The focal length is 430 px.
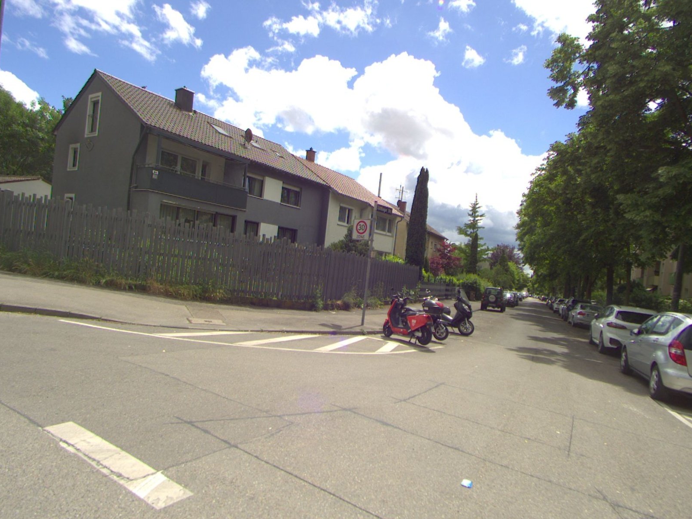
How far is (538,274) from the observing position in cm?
6896

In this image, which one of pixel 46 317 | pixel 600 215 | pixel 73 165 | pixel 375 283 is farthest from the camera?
pixel 73 165

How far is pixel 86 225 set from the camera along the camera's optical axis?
11.0m

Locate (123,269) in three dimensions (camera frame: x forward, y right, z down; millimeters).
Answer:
(11146, -5743, 257)

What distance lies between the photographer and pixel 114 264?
11099 millimetres

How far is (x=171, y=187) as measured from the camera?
19506 mm

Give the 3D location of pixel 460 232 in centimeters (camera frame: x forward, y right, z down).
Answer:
(6149, 1661, -370)

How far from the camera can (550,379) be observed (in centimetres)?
794

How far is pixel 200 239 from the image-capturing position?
11741 millimetres

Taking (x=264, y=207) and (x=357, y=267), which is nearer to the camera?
(x=357, y=267)

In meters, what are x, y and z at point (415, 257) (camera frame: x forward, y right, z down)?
(25.42, 4.19, -0.09)

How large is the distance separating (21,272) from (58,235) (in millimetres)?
1185

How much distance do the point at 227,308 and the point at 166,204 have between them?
10606 mm

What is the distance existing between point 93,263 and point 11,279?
1.68 metres

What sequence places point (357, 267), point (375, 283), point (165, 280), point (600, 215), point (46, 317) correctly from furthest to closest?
1. point (600, 215)
2. point (375, 283)
3. point (357, 267)
4. point (165, 280)
5. point (46, 317)

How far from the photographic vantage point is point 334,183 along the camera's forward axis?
3177 cm

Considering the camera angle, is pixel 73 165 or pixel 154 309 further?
pixel 73 165

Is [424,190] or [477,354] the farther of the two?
[424,190]

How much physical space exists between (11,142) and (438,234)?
47719 millimetres

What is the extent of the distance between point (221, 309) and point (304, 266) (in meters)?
3.42

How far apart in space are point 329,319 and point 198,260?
12.9 ft

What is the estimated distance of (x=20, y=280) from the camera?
9743 mm

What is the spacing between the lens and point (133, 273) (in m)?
11.1
